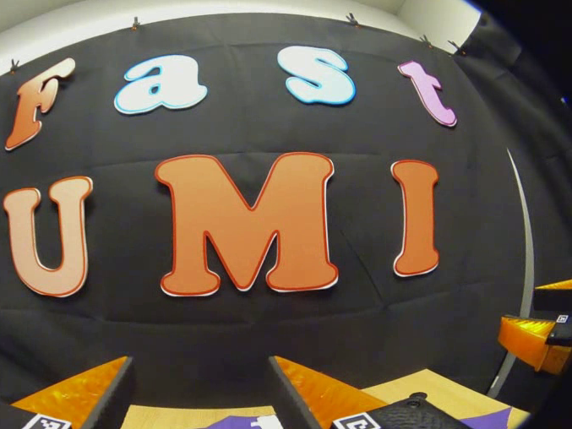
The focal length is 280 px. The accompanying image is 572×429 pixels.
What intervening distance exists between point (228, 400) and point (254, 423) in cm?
10.8

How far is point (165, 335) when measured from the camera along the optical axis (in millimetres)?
494

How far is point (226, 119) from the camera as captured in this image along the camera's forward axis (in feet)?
1.854

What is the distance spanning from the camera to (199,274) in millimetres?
505

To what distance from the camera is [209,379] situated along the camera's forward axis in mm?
515

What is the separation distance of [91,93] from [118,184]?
13.53 inches

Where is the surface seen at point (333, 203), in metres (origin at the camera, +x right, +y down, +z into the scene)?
(0.104, -0.029, 0.583)

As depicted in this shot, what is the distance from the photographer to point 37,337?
40.7cm

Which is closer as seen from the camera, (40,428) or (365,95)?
(40,428)

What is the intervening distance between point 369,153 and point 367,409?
59.8 centimetres

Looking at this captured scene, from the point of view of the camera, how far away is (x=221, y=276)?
518mm

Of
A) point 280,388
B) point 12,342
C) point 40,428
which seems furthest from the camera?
point 12,342

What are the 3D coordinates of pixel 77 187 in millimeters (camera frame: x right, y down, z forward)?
(-454, -85, 470)

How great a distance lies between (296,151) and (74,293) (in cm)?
63.0

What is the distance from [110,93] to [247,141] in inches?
15.69

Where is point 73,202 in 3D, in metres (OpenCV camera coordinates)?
(-0.462, -0.046, 0.465)

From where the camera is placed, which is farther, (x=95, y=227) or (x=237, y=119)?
(x=237, y=119)

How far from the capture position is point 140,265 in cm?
49.1

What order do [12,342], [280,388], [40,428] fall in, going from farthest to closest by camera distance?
[12,342] > [280,388] > [40,428]

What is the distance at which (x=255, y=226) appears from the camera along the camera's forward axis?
0.535m

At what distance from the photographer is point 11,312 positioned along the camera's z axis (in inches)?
15.33

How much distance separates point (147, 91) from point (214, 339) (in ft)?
2.283

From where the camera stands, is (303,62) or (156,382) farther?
(303,62)
